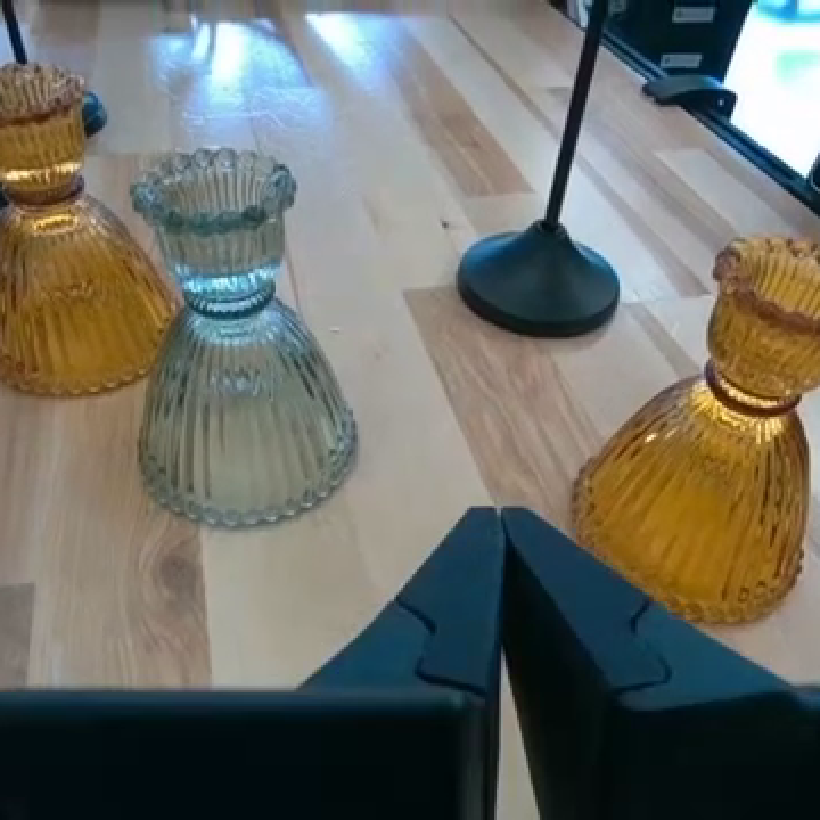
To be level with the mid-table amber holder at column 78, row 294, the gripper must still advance 6.2 in.
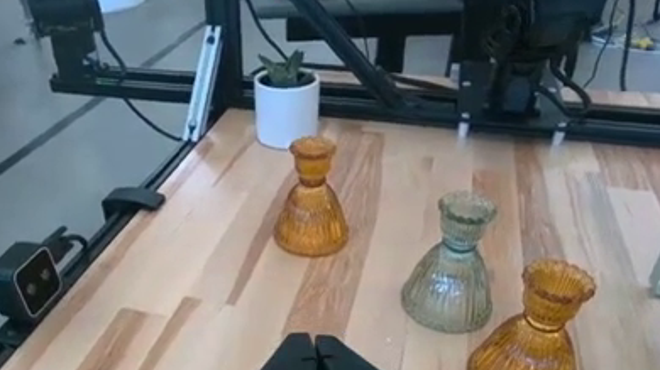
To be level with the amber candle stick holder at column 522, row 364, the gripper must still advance 7.8 in.
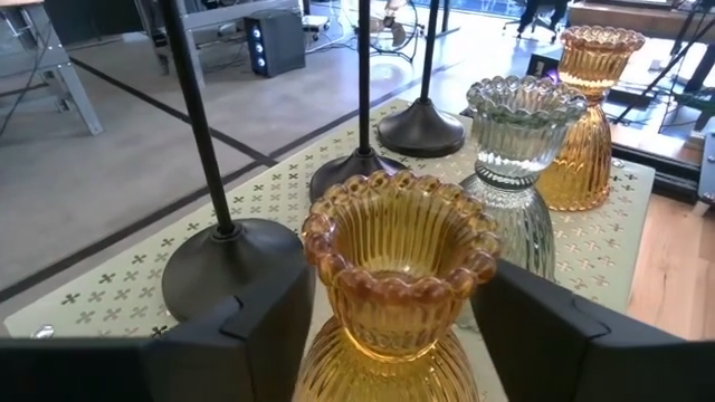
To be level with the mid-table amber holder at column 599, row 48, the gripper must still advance 4.3 in.
